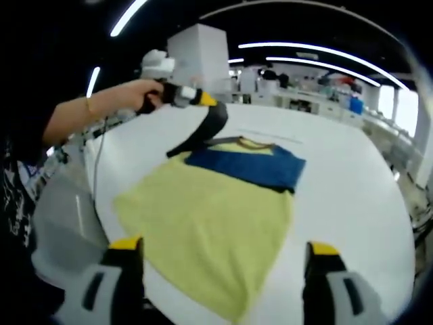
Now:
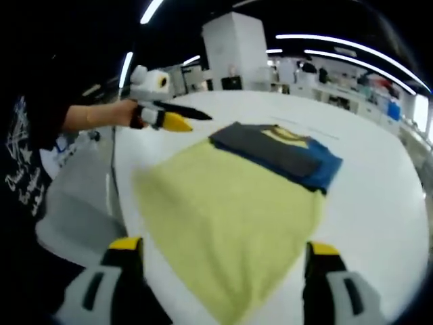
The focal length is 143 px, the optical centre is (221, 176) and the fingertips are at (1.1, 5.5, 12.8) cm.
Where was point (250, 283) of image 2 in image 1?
[243, 278]
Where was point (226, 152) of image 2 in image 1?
[197, 167]
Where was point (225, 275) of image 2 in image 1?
[219, 275]
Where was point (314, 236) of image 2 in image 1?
[290, 232]
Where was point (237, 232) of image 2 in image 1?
[220, 237]
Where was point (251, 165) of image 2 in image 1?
[221, 176]
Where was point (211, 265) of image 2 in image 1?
[203, 268]
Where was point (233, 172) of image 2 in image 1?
[206, 185]
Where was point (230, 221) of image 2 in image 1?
[212, 228]
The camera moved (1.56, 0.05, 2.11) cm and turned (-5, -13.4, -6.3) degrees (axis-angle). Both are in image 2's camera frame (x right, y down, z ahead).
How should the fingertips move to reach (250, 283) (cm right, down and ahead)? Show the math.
Same point in image 1: (243, 278)
Lens distortion: too large to triangulate
Depth by eye ≈ 12.9 cm
Right of the camera ≈ 3.3 cm
Down from the camera ≈ 12.4 cm
Offset = (right, down, depth) - fingertips = (3.3, 12.4, 12.9) - (1.1, 5.5, 12.8) = (2.2, 6.9, 0.1) cm
If I closed now, would that point be between the fingertips? no
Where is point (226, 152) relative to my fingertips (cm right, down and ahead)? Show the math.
Same point in image 1: (197, 167)
Lens distortion: small
Corrected for the turn = (197, 167) rotated by (5, 13.4, 6.3) degrees = (232, 154)
Shift in x = 232 - 226 = 6 px, too small to triangulate
Depth by eye ≈ 34.6 cm
Right of the camera ≈ 1.4 cm
Down from the camera ≈ -5.7 cm
Offset = (right, down, depth) - fingertips = (1.4, -5.7, 34.6) - (1.1, 5.5, 12.8) = (0.3, -11.2, 21.8) cm
If I closed now, would that point be between the fingertips? no
